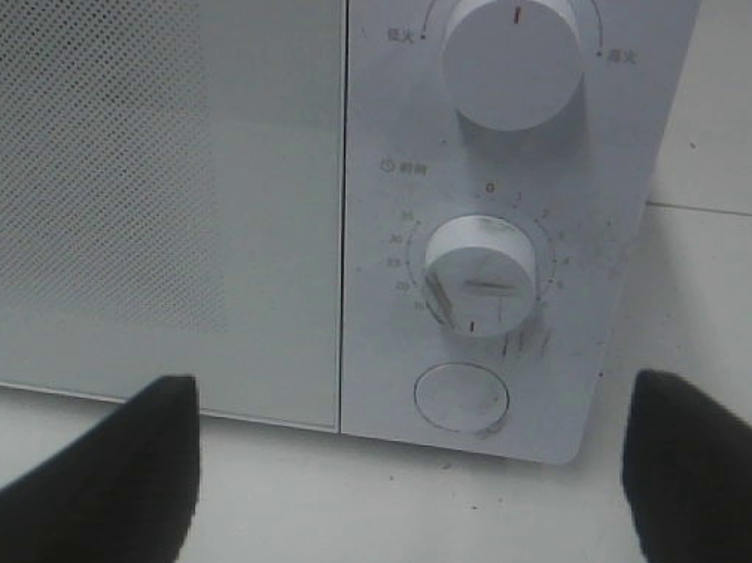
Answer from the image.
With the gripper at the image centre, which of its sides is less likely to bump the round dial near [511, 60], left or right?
left
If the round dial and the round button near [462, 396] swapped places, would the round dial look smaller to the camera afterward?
yes
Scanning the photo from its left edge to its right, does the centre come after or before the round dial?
before
